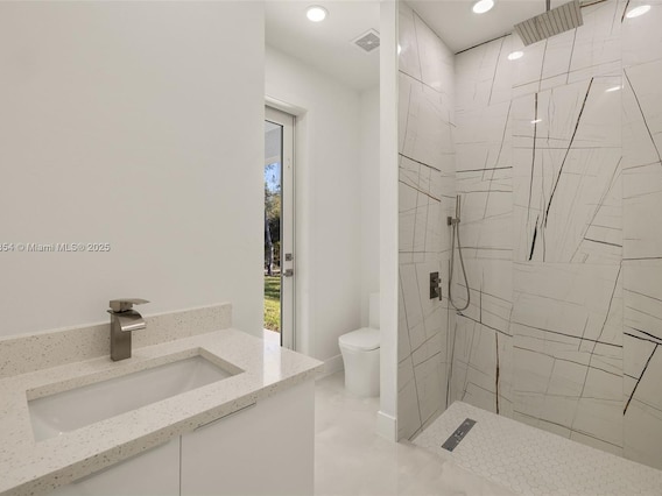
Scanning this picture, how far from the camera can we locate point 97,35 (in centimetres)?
114

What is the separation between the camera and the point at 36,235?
3.42 feet

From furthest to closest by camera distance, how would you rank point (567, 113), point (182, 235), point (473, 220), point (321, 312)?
point (321, 312)
point (473, 220)
point (567, 113)
point (182, 235)

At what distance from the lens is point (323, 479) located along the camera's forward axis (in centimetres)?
174

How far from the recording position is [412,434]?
2.14 m

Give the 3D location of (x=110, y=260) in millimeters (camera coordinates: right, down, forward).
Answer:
(-772, 43, 1188)

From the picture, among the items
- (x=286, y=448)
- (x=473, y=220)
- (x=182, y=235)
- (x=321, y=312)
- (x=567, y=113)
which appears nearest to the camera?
(x=286, y=448)

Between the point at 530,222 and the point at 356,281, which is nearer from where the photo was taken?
the point at 530,222

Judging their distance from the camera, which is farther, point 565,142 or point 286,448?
point 565,142

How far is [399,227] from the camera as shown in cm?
202

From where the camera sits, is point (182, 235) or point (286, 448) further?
point (182, 235)

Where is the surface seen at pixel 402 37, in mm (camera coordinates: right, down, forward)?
(429, -1260, 2022)

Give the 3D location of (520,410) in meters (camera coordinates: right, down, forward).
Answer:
(1.30, 1.11, 2.31)

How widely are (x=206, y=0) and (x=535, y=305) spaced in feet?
8.19

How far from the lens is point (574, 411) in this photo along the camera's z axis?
2.10 m

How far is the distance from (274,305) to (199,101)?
1.89 m

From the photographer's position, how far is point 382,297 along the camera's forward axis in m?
2.10

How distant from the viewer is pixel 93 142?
1.14 metres

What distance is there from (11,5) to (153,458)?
132 cm

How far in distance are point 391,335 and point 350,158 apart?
1.84 metres

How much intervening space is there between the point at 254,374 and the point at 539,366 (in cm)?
205

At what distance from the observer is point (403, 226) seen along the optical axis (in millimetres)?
2058

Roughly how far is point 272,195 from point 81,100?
1.78 meters
